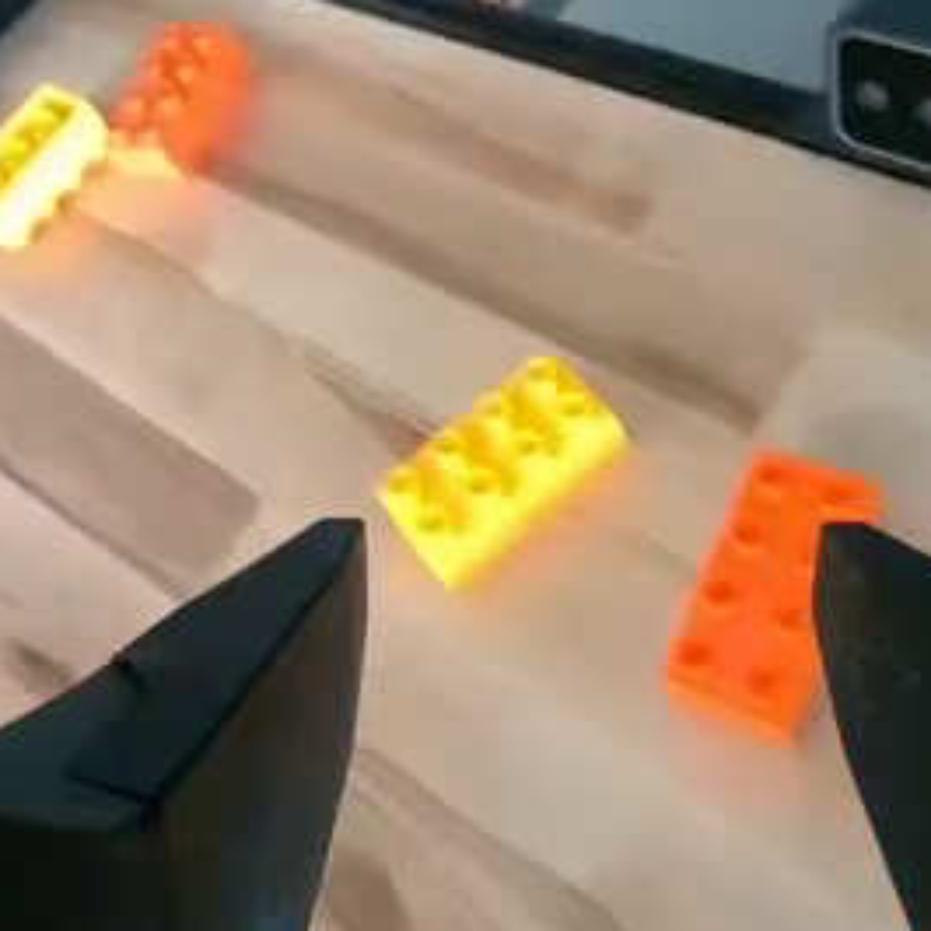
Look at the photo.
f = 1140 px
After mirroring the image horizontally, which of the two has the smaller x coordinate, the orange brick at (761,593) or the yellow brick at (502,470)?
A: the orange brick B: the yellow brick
A
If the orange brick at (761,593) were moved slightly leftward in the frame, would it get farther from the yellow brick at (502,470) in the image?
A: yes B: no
B
